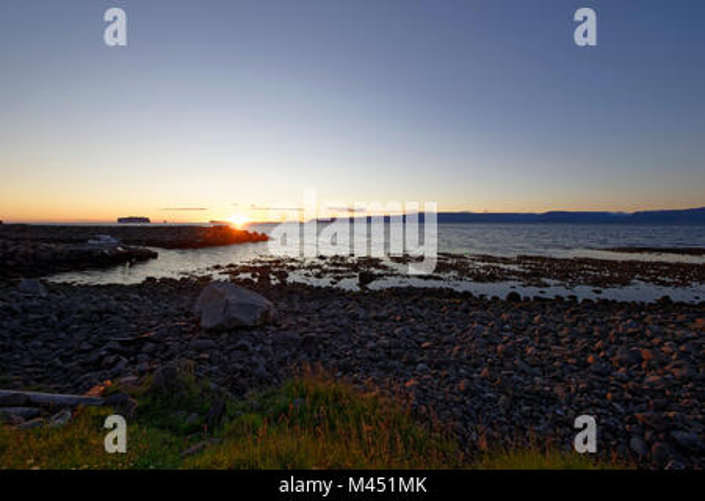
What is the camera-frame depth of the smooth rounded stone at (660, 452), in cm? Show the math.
Edges: (660, 441), (660, 467)
Real size parallel to the image plane ≈ 39.3 cm
Size in the image = 467 − 441 = 26 px
Focal length ≈ 290 px
Depth = focal length × real size / size in the image = 290 × 39.3 / 26 = 438.3 cm
